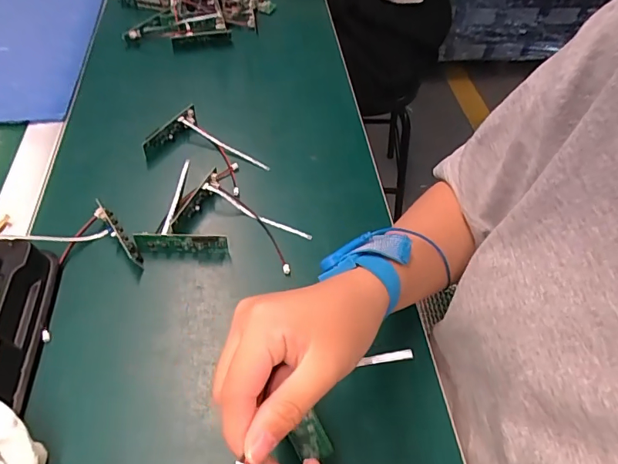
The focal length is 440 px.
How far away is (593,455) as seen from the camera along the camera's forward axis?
22.2 cm

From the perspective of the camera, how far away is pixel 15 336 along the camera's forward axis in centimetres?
34.0

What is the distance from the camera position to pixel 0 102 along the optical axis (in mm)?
525

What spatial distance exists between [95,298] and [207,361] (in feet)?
0.370

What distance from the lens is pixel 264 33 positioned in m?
0.665

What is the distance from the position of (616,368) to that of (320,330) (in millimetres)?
146

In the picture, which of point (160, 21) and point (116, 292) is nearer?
point (116, 292)

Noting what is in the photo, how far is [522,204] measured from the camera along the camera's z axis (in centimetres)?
27.4

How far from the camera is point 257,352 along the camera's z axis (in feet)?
0.690

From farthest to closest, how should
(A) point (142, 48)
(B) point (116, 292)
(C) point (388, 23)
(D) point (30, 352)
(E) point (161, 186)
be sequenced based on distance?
(C) point (388, 23)
(A) point (142, 48)
(E) point (161, 186)
(B) point (116, 292)
(D) point (30, 352)

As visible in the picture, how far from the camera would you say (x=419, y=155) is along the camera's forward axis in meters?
1.868

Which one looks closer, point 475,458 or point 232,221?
point 475,458

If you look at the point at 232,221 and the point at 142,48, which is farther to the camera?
the point at 142,48

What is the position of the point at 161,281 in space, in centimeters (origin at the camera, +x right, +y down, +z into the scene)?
(-13.1, 4.4, 39.4)

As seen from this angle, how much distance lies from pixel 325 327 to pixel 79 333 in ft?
0.760

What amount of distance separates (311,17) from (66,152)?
1.507ft

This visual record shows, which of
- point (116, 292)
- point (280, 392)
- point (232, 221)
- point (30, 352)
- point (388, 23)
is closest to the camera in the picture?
point (280, 392)

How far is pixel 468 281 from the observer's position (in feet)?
1.017

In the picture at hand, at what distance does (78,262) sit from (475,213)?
0.341 m

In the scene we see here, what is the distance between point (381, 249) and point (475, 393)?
12.6 cm

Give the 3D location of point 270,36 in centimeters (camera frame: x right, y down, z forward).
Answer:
(-5.8, -29.1, 66.3)

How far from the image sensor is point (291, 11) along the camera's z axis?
73.4 centimetres

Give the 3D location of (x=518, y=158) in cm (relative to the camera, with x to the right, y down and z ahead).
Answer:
(14.4, -5.1, 30.5)
